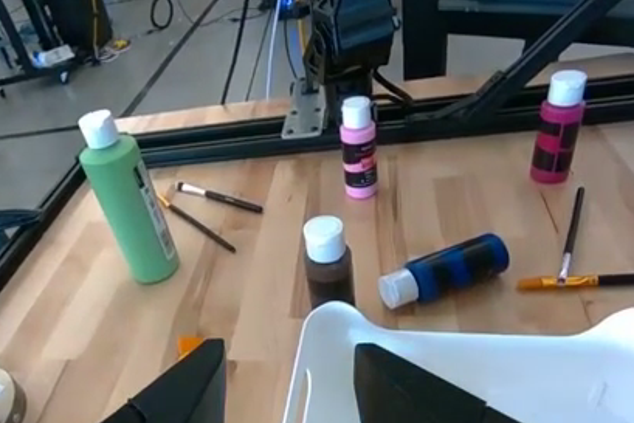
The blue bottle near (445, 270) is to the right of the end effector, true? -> yep
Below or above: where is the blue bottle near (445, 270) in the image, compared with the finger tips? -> above
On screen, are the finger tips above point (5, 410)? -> yep
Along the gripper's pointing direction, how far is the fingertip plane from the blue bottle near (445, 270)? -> ~26.5 cm
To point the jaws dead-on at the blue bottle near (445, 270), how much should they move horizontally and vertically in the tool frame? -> right: 14.2 cm, down: 7.3 cm
